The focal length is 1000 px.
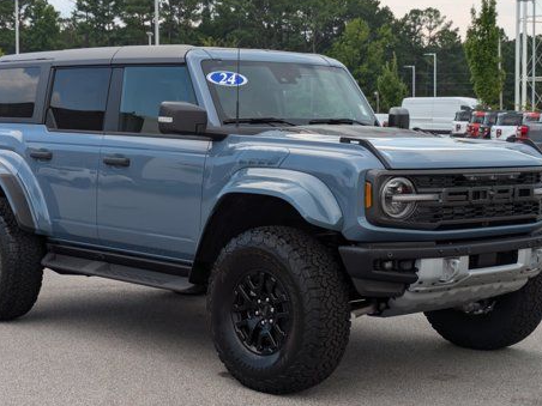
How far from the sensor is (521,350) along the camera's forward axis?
676 centimetres

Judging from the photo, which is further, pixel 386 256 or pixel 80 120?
pixel 80 120

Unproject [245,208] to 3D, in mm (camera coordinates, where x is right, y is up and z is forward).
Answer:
(-156, -36, 6062)

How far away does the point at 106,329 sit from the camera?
739cm

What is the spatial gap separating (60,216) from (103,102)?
87 cm

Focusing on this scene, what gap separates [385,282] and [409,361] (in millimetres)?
1361

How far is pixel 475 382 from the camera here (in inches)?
234

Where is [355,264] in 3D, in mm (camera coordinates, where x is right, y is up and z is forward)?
(445, -322, 5268)

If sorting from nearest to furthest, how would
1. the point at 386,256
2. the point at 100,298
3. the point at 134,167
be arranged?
the point at 386,256 → the point at 134,167 → the point at 100,298

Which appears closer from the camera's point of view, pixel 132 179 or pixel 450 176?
pixel 450 176

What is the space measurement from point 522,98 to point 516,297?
2047 inches

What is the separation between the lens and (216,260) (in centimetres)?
603

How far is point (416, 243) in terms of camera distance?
5.37 meters

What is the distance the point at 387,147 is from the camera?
547 centimetres

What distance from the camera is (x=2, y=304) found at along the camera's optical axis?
737cm

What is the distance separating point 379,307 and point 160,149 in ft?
6.10

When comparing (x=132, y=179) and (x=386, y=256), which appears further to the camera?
(x=132, y=179)

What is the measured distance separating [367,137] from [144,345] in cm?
219

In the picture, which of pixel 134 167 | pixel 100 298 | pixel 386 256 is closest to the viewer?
pixel 386 256

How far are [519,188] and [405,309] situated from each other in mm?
1019

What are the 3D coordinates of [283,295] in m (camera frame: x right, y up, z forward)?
(0.07, -0.51, 5.55)

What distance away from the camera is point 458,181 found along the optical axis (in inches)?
217

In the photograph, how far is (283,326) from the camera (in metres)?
5.58
